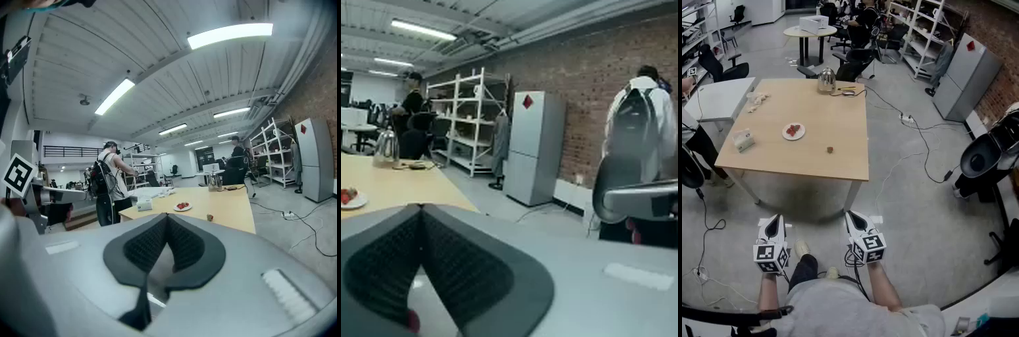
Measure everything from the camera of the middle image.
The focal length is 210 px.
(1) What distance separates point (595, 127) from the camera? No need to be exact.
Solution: about 2.8 metres
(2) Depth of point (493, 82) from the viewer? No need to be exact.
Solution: about 3.9 metres
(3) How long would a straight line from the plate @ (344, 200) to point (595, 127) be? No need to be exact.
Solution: about 2.9 metres
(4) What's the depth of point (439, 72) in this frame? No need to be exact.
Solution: about 5.0 metres
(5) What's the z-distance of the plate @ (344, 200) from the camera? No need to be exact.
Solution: about 0.5 metres
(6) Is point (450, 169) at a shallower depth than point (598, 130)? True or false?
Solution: false
